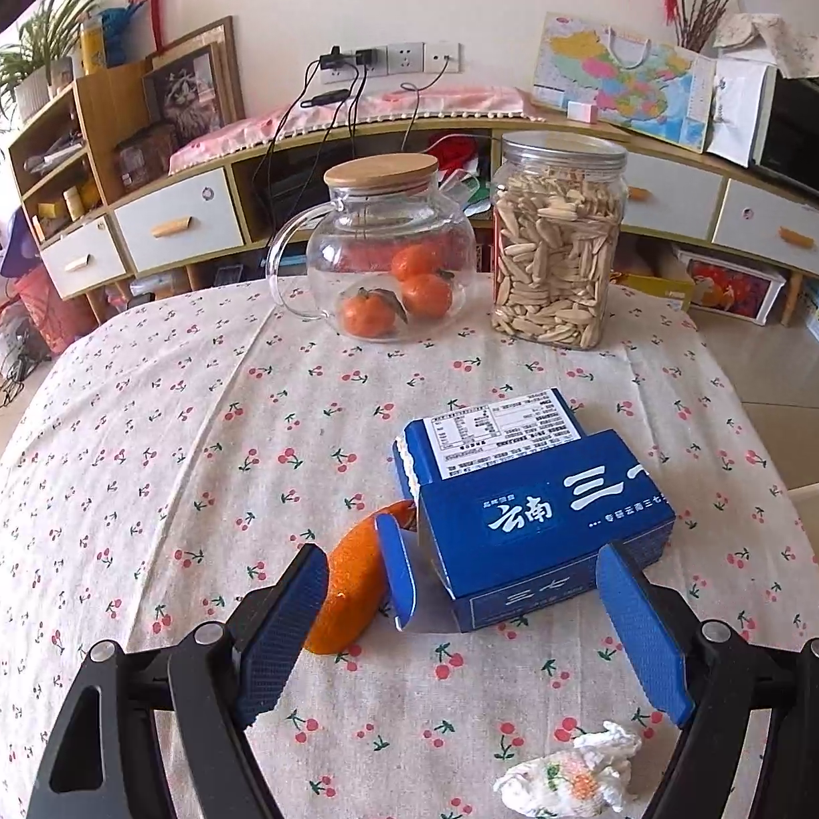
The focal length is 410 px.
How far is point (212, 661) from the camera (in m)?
0.061
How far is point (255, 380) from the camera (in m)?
0.281
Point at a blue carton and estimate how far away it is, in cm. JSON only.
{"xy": [506, 538], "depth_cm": 16.4}
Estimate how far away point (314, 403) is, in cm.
26.7
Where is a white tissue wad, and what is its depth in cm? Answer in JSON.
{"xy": [580, 780], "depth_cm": 11.1}
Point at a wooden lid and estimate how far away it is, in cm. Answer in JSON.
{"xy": [383, 173], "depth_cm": 22.8}
